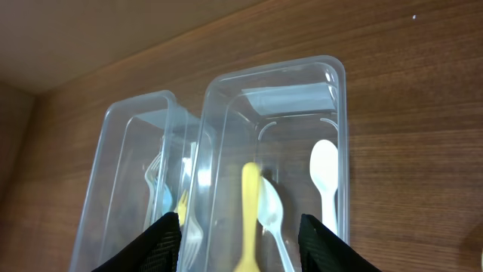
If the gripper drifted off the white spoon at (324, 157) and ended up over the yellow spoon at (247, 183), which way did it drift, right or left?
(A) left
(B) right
A
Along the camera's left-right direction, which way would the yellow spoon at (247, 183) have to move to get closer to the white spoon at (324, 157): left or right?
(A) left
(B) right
B
